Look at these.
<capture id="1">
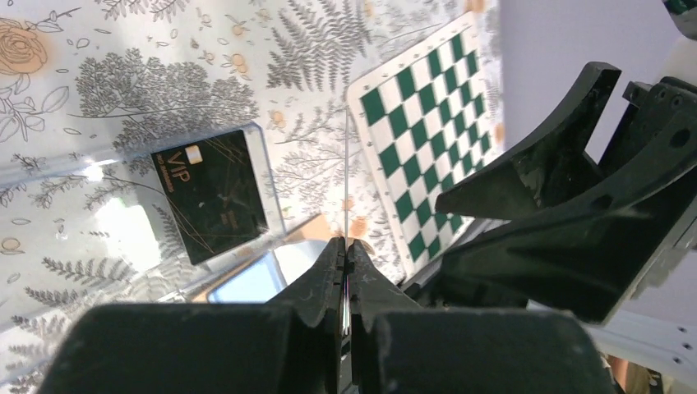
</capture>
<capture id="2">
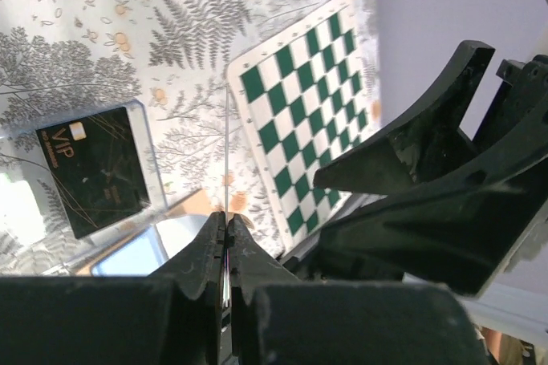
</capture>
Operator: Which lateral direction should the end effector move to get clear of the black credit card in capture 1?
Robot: Right
